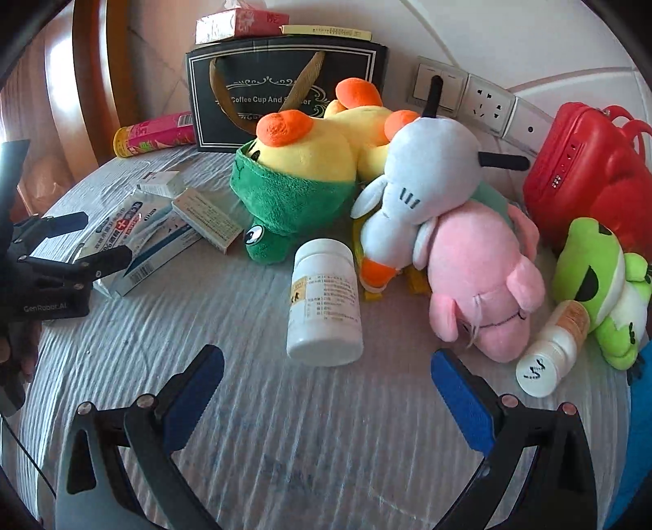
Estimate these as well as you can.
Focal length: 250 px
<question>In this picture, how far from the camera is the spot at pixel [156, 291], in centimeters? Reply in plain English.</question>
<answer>The z-distance from the camera to the spot at pixel [156, 291] is 18.5 cm.</answer>
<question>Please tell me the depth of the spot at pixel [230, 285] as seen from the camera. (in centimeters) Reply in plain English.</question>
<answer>Measured from the camera, the spot at pixel [230, 285] is 19.5 cm away.</answer>
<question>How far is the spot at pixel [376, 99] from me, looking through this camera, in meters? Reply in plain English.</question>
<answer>The spot at pixel [376, 99] is at a depth of 0.190 m.</answer>
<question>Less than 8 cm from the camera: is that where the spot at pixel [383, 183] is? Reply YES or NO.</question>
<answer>NO.</answer>
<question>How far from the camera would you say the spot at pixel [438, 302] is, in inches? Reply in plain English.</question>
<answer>From the lens, the spot at pixel [438, 302] is about 6.1 in away.</answer>
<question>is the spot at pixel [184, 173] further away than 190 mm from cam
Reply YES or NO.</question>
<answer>YES.</answer>
